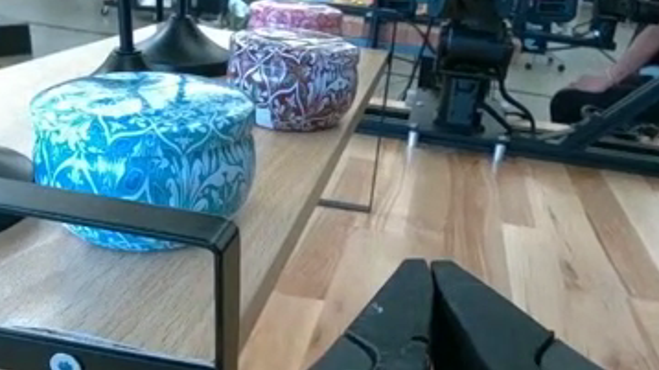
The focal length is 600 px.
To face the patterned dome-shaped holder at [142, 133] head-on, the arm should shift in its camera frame up.
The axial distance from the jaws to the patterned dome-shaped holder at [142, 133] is 2.5 inches.
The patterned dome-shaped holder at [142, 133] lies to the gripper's left.
